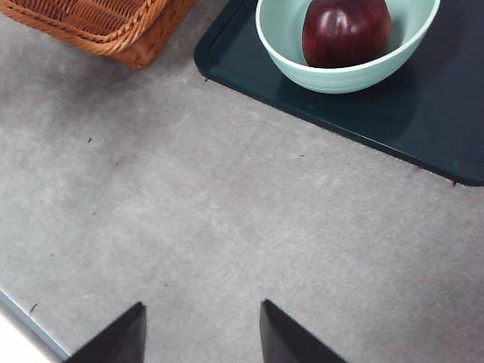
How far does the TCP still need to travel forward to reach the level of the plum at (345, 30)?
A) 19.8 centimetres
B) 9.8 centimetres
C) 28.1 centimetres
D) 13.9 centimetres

A)

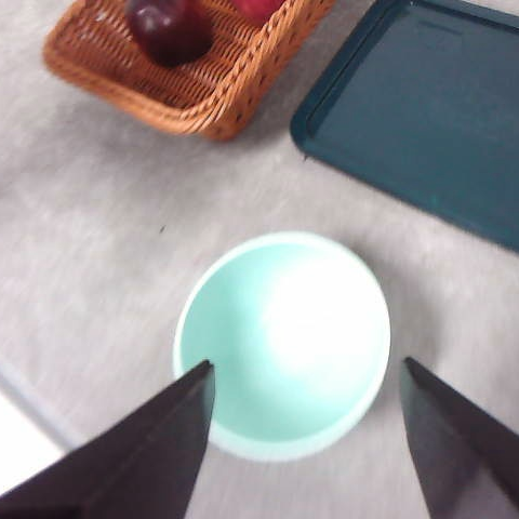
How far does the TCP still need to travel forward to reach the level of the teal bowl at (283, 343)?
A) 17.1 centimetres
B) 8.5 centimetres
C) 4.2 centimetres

A)

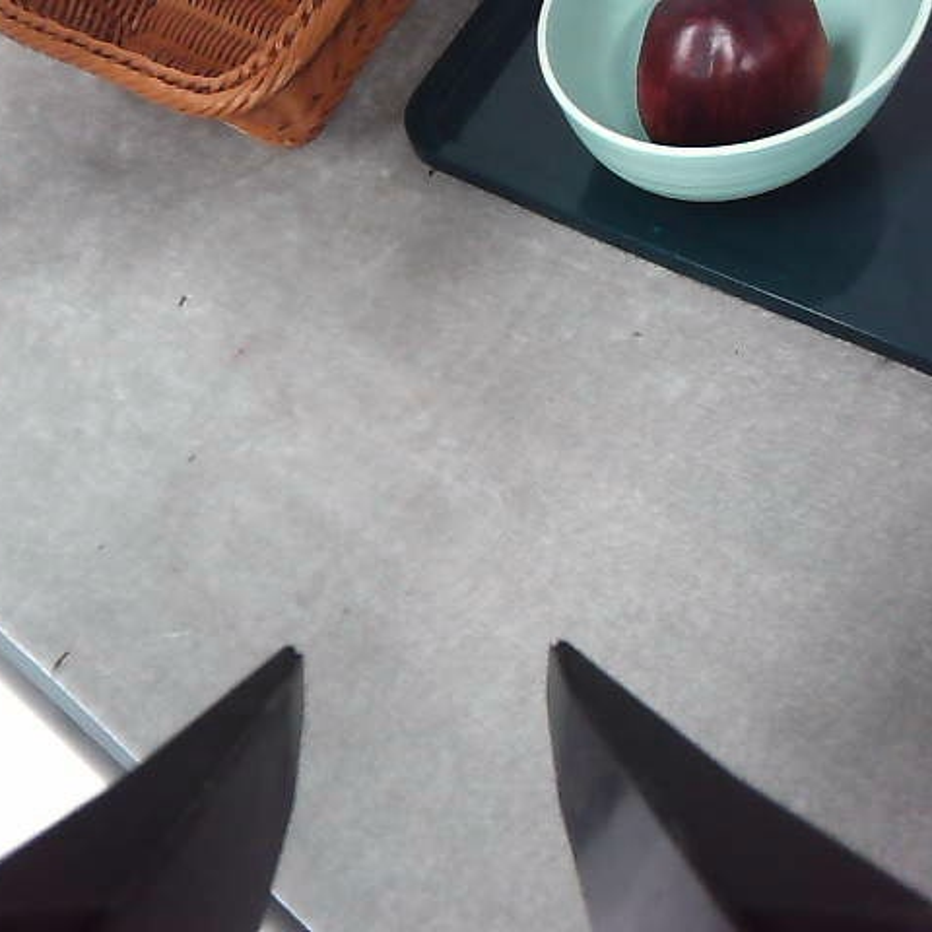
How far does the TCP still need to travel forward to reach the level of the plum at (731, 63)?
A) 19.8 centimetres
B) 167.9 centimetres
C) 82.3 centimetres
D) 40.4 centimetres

A)

